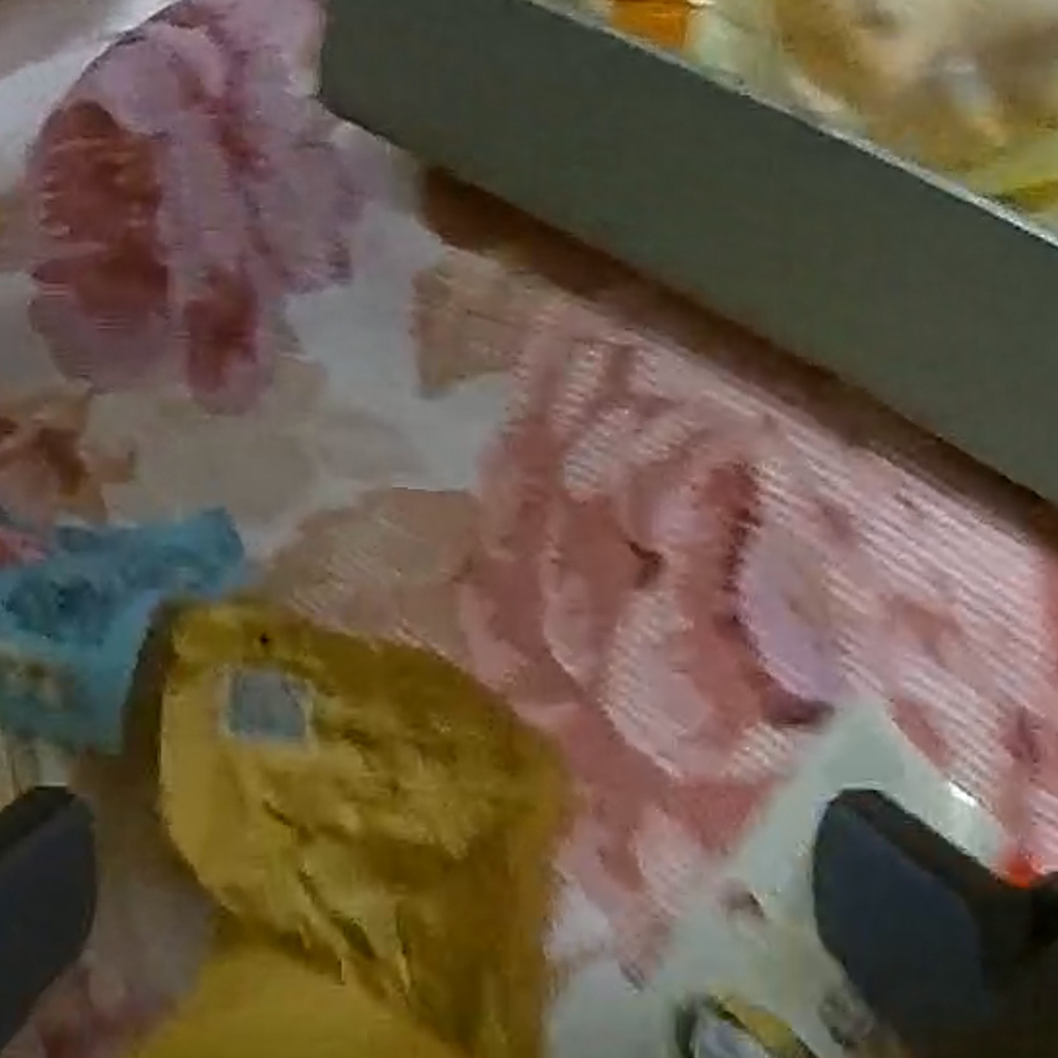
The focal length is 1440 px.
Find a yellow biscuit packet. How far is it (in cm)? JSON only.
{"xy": [358, 802], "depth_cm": 19.4}
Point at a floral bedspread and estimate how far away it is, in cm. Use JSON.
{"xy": [76, 243], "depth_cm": 28.1}
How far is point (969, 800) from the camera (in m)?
0.20
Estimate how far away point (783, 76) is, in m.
0.20
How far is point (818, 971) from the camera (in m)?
0.18
